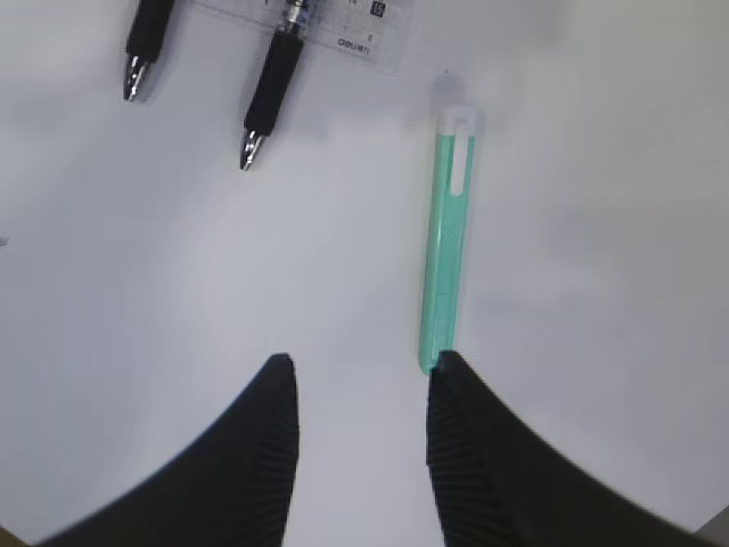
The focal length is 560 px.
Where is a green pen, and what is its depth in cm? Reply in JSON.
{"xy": [457, 131], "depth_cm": 23.1}
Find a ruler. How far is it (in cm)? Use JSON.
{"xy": [362, 29], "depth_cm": 22.0}
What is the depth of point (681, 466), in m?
0.333
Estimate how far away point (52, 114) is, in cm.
20.9
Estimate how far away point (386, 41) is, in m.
0.226
